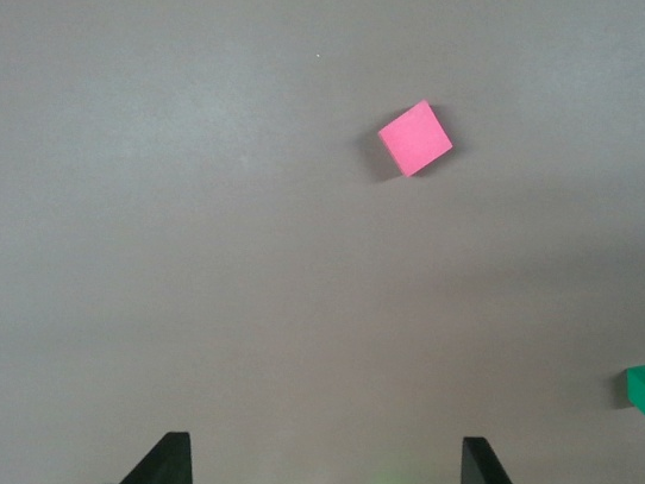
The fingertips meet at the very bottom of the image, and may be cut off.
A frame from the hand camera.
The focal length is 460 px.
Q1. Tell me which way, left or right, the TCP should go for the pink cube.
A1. Right, I think.

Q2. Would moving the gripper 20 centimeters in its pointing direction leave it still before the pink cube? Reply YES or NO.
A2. YES

